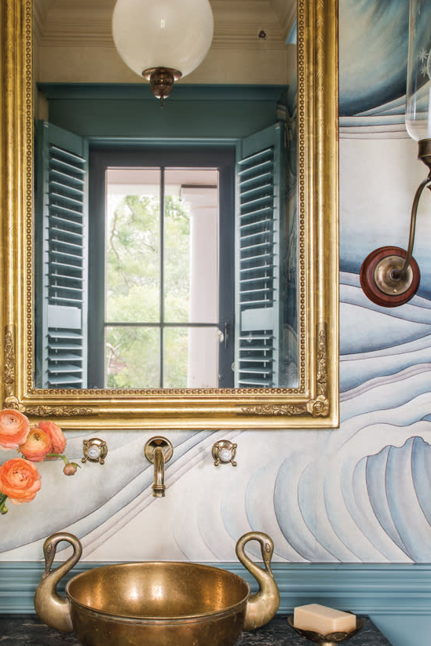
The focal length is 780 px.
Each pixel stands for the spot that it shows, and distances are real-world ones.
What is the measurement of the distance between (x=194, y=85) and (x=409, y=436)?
0.87 m

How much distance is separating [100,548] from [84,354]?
1.36ft

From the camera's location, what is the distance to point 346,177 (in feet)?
5.59

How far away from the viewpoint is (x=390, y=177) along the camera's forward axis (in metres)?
1.71

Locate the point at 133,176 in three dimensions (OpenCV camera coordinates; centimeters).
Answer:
(-17, -30, 162)

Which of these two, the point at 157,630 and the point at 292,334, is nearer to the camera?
the point at 157,630

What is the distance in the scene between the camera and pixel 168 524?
1639 millimetres

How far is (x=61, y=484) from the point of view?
1622 millimetres

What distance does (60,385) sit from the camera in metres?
1.61

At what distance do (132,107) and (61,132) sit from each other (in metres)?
0.16

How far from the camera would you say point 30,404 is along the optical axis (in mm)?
1601

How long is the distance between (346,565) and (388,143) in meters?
0.90

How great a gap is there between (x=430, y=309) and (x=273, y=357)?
1.17ft

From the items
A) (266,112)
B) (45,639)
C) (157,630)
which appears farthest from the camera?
(266,112)

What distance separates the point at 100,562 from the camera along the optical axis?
5.31ft

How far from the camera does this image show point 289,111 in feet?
5.47

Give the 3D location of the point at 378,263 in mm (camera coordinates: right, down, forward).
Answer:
(337, -123, 1669)

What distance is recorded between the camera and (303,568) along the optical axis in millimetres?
1645

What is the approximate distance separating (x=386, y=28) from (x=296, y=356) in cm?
73

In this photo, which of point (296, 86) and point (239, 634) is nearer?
point (239, 634)

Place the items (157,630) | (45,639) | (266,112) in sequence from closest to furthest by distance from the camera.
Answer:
(157,630) → (45,639) → (266,112)

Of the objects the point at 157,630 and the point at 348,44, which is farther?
the point at 348,44

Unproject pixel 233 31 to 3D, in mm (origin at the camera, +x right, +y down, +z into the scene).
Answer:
(35, -603, 1652)
